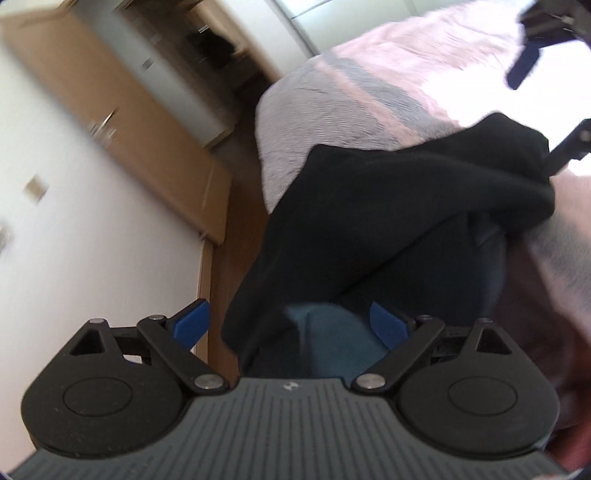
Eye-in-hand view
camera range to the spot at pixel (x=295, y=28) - 1388 mm
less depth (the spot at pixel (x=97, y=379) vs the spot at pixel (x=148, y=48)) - the spot at pixel (x=97, y=379)
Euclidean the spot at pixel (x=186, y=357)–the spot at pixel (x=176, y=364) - 5 mm
